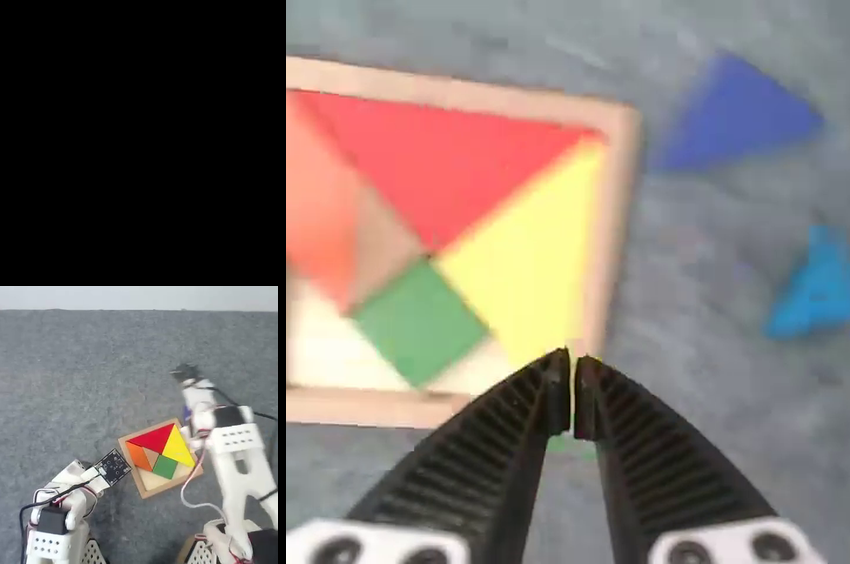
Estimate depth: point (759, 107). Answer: I'd estimate 17.3 cm.
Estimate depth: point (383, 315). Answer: I'd estimate 18.5 cm.
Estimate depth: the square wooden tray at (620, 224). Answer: I'd estimate 18.9 cm.
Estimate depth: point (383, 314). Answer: I'd estimate 18.5 cm.
